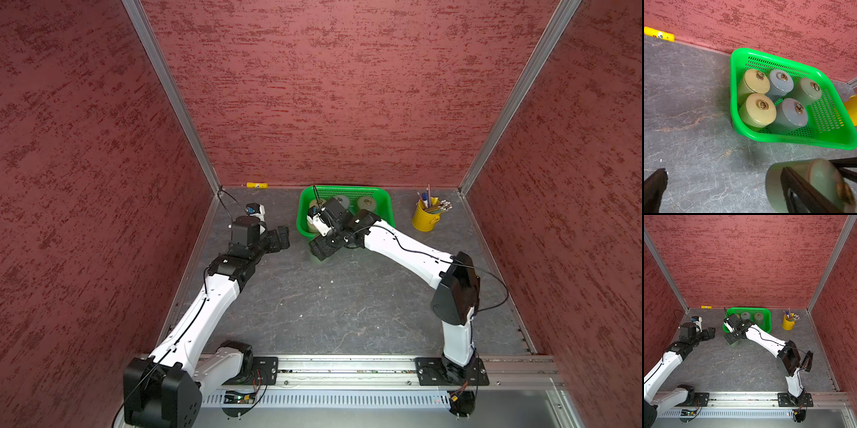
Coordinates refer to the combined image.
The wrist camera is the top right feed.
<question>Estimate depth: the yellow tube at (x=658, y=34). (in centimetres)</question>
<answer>35.9 cm</answer>
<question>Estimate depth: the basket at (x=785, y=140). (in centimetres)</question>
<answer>28.0 cm</answer>
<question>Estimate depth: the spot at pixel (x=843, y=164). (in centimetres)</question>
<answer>20.1 cm</answer>
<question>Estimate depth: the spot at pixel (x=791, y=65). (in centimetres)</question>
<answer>44.6 cm</answer>
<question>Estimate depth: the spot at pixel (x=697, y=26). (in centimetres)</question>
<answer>39.0 cm</answer>
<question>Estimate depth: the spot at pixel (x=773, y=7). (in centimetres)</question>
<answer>40.1 cm</answer>
